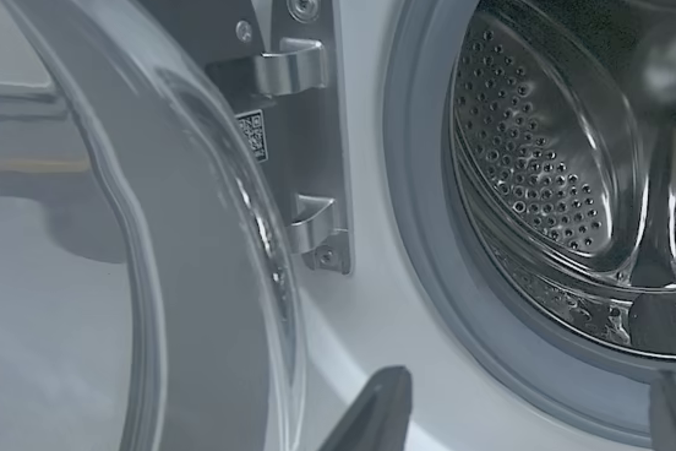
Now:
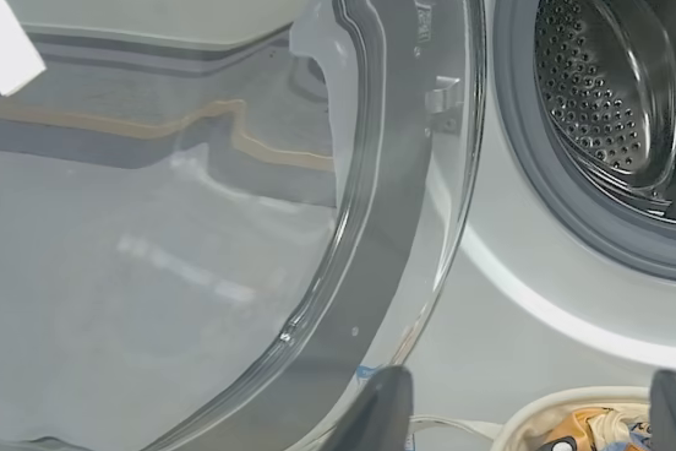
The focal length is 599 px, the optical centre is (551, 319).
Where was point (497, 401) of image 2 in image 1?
out of view
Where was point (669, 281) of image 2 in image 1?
[642, 449]
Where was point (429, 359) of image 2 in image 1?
out of view
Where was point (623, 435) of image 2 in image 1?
out of view
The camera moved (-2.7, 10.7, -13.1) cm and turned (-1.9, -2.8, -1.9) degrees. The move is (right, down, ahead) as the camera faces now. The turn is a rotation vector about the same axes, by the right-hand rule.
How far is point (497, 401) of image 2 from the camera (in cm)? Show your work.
Same point in image 1: out of view, so can't triangulate
Depth ≈ 61.0 cm
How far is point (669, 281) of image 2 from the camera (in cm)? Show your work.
Same point in image 1: (642, 449)
Lens distortion: small
With the camera's turn undone = (642, 449) rotated by (1.9, 2.8, 1.9) degrees = (667, 433)
Disparity in y = 433 - 281 = 152 px
Pixels from centre = 433 - 319 = 114 px
Depth = (focal length · move down - pixels from centre · move ahead) / disparity = (599 · 10.7 - 114 · (-13.1)) / 152 = (6409.3 - (-1493.4)) / 152 = 7902.7 / 152 = 52.0 cm
